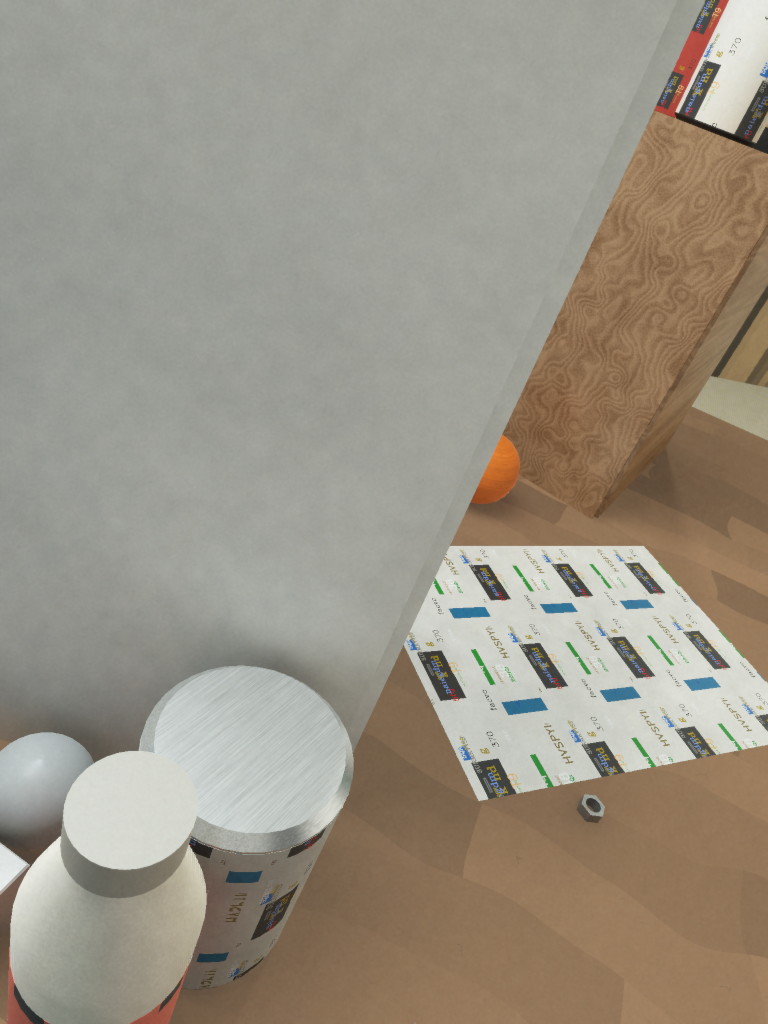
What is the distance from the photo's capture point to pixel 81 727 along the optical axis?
0.324 m

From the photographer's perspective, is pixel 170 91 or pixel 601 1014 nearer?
pixel 170 91

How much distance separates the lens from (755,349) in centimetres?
402.9

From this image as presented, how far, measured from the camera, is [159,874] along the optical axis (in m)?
0.165

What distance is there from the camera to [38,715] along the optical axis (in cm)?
32.2

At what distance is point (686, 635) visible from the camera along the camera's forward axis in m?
0.576

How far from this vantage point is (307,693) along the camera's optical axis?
0.887 feet

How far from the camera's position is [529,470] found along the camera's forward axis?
0.702 meters

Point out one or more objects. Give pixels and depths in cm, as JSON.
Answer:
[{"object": "can", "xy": [252, 802], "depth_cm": 22.9}]

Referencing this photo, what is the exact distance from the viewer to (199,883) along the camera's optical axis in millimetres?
197

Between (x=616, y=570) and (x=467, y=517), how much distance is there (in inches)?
5.44

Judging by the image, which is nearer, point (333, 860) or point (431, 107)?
point (431, 107)

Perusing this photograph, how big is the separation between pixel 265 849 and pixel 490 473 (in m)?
0.419

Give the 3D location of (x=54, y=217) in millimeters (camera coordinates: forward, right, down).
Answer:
(200, -92, -82)

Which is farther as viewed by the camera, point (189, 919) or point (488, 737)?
point (488, 737)

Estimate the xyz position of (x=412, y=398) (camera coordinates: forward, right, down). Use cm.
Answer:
(22.0, 0.9, -3.5)

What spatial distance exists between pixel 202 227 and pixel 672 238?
48.1 cm

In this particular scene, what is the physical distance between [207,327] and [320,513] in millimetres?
72
